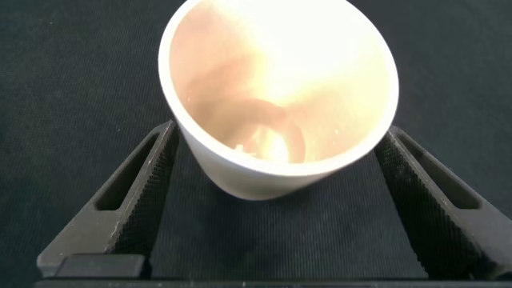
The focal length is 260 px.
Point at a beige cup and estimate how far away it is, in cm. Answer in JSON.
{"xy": [278, 69], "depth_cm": 12.0}
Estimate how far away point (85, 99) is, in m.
0.170
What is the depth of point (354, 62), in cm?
10.0
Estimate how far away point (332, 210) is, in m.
0.162
